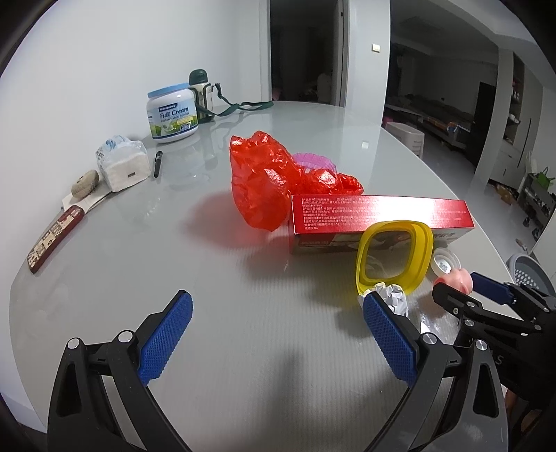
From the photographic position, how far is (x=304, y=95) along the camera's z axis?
11.166 ft

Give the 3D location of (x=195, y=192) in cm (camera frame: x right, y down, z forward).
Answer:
(-12.2, -5.9, 29.4)

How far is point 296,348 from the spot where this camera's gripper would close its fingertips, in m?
0.053

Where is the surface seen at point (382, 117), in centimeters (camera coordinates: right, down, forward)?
(108.9, -121.6, 181.5)

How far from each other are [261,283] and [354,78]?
2.217 meters

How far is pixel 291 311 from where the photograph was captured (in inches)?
6.41

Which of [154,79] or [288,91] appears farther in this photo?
[288,91]

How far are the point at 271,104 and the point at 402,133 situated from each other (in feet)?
3.646

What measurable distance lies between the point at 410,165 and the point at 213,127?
0.553m

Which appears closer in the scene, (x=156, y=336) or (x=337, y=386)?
(x=156, y=336)

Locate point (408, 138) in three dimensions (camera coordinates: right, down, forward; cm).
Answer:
(96.9, -70.1, 126.4)

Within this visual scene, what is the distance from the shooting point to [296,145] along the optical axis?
0.423 m

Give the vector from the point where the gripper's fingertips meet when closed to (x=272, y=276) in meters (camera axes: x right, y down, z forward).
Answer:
(-0.005, 0.004, 0.058)

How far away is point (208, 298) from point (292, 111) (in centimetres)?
77.0

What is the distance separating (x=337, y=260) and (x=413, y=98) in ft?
23.364

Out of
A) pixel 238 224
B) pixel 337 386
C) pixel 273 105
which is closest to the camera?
pixel 337 386

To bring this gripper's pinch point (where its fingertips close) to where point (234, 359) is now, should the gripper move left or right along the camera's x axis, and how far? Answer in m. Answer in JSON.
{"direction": "left", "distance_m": 0.032}

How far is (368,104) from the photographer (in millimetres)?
1743

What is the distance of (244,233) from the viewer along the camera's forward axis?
22.9cm

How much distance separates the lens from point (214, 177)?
0.325 meters

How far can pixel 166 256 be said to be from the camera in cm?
20.4

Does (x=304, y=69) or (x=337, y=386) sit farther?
(x=304, y=69)

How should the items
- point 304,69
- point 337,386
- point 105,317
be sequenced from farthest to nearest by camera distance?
1. point 304,69
2. point 105,317
3. point 337,386

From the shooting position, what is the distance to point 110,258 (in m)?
0.198

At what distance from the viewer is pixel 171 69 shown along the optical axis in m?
0.642

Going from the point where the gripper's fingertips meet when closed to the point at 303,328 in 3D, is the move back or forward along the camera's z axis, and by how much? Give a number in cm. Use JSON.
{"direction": "forward", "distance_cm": 2.2}

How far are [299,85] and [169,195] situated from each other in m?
4.663
